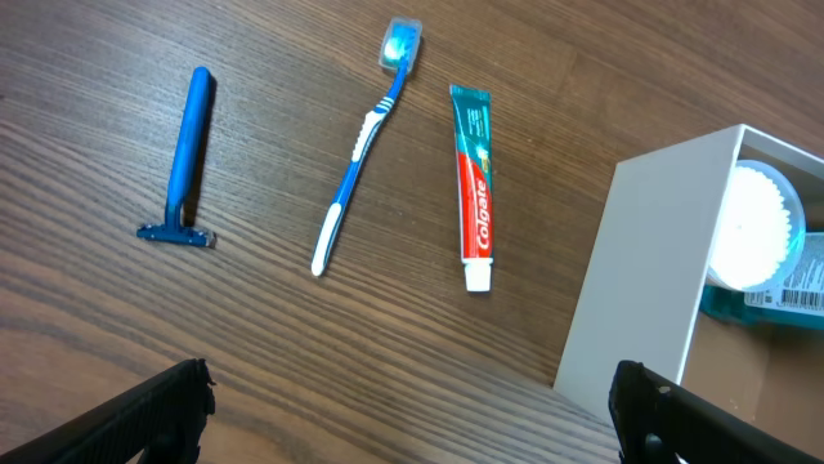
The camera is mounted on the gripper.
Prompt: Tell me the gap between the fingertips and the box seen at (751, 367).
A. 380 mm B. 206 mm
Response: A.

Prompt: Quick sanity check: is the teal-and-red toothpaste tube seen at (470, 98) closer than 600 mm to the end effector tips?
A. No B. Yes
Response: B.

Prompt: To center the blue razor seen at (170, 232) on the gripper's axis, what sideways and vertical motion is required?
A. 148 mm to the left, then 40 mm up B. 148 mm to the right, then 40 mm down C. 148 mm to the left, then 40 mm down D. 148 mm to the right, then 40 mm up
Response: C.

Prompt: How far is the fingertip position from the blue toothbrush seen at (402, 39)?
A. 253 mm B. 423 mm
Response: A.

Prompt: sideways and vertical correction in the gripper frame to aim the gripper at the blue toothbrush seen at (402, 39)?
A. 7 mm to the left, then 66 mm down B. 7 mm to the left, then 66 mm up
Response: B.

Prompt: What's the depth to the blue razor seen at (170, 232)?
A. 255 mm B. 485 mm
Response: A.

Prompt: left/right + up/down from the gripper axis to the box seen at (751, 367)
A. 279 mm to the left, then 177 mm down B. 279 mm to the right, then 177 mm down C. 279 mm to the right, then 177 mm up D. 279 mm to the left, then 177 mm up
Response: B.

